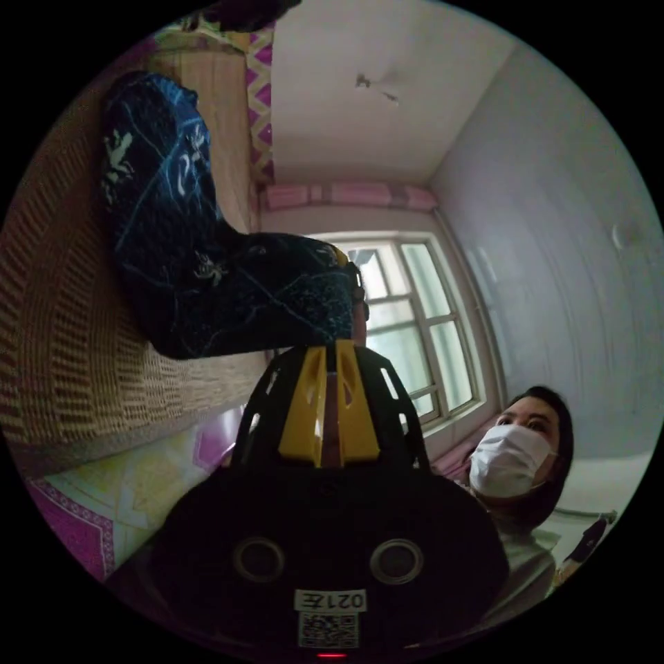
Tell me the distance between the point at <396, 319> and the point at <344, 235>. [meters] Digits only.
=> 1.17
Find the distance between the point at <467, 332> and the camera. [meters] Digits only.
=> 2.26
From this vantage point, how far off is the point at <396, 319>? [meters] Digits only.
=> 2.25
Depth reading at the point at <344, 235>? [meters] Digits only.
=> 2.11
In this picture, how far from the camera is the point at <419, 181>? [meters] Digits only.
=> 2.23
